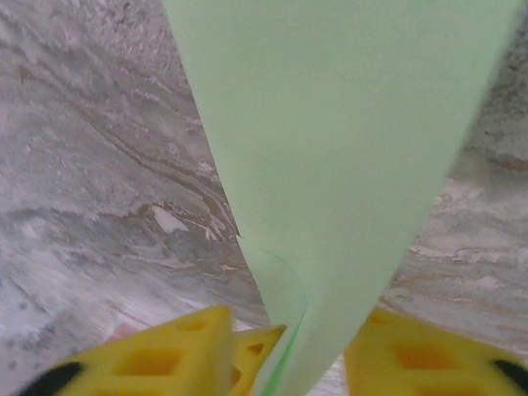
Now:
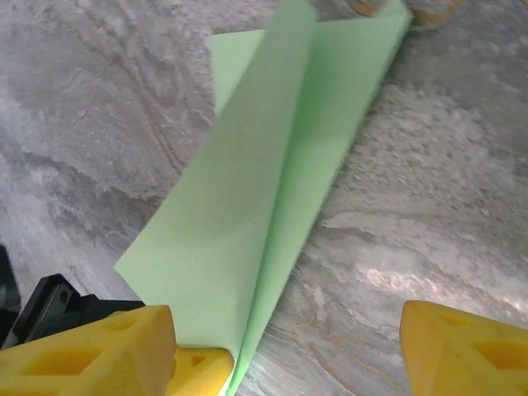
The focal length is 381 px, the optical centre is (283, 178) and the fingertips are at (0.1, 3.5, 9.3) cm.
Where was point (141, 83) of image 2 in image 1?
[62, 88]
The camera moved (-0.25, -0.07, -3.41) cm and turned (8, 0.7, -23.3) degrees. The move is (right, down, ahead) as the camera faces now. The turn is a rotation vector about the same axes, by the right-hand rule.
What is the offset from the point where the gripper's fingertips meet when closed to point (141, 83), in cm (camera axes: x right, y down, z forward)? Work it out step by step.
Match in image 1: (62, 88)
Lens distortion: small
Without the rotation = (62, 88) rotated by (-8, -0.7, 23.3) degrees = (106, 63)
Shift in x = 106 - 141 = -35 px
Pixels from centre = 106 - 283 = -177 px
Depth = (focal length × move right - pixels from centre × move ahead) / shift = (381 × (-0.25) - (-177) × (-3.41)) / (-35) = (-95.25 - 603.57) / (-35) = -698.82 / (-35) = 20.0 cm
Right of the camera = (x - centre x) × depth / focal length = (141 - 283) × 20.0 / 381 = -7.5 cm
Down from the camera = (y - centre y) × depth / focal length = (83 - 178) × 20.0 / 381 = -5.0 cm
From the fingertips = (right, down, depth) - fingertips = (-7.5, -5.0, 20.0) - (0.1, 3.5, 9.3) = (-7.6, -8.5, 10.7) cm
Between the fingers? no
